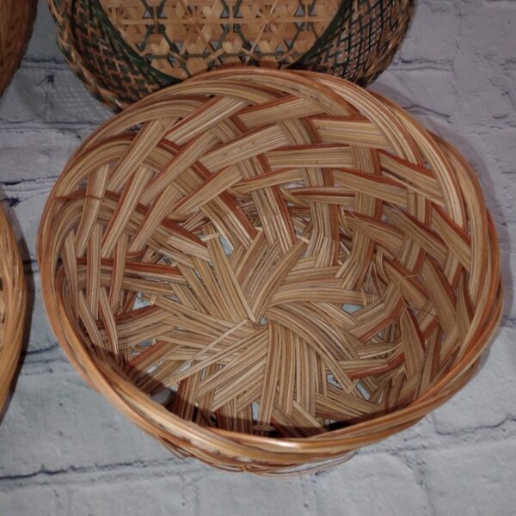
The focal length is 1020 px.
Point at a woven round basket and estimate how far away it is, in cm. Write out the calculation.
Pixel: (268, 267)
Endpoints: (38, 242), (499, 294)
Span in pixels = √((499 − 38)² + (294 − 242)²) = 464 px
Actual span ≈ 25.0 cm
Distance = focal length × actual span / span in pixels = 1020 × 25.0 / 464 = 55.0 cm
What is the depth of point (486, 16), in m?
0.688
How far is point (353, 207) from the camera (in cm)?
56.3
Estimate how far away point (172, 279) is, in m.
0.578
